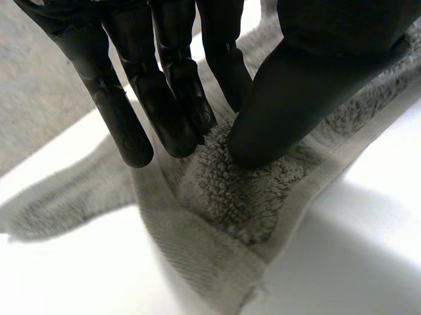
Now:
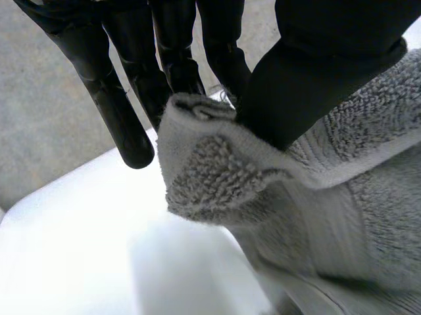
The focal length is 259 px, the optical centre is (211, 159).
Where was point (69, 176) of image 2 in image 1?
[18, 167]
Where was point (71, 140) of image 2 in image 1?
[12, 128]
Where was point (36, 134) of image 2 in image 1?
out of view
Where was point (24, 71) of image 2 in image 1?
out of view
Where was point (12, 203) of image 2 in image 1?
out of view
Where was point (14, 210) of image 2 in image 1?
out of view
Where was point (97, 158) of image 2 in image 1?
[47, 144]
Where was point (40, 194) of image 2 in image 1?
out of view
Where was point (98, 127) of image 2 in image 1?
[41, 109]
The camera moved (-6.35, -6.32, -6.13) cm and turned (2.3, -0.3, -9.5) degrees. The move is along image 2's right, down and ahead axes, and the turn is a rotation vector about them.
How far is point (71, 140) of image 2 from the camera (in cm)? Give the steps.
In image 1: (12, 128)
Lens distortion: small
With the camera's turn undone = (12, 128) rotated by (-2.3, 0.3, 9.5) degrees = (22, 107)
Parallax in x = 22 - 71 = -49 px
Pixels from centre = 22 - 211 = -189 px
Depth = (focal length × move right - pixels from centre × move ahead) / parallax = (259 × (-6.35) - (-189) × (-6.13)) / (-49) = (-1644.65 - 1158.57) / (-49) = -2803.22 / (-49) = 57.2 cm
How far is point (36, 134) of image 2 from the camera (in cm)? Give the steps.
In image 1: out of view, so can't triangulate
Depth ≈ 53.8 cm
